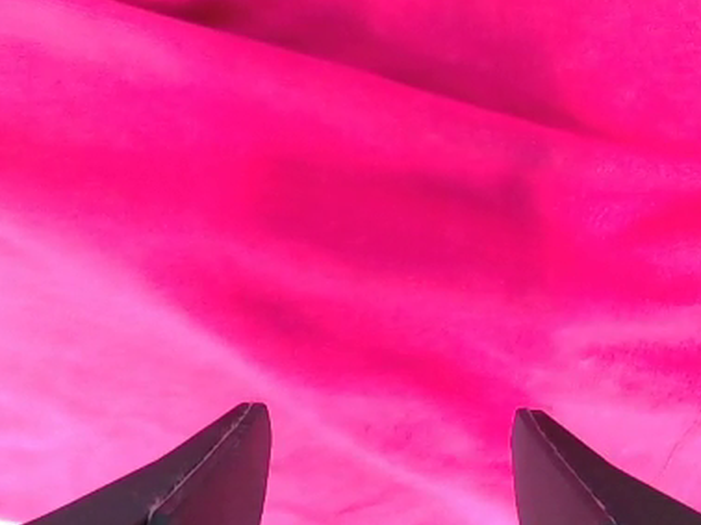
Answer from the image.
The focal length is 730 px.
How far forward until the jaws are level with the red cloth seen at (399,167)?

0.046 metres

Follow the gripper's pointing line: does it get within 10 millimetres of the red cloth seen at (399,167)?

no

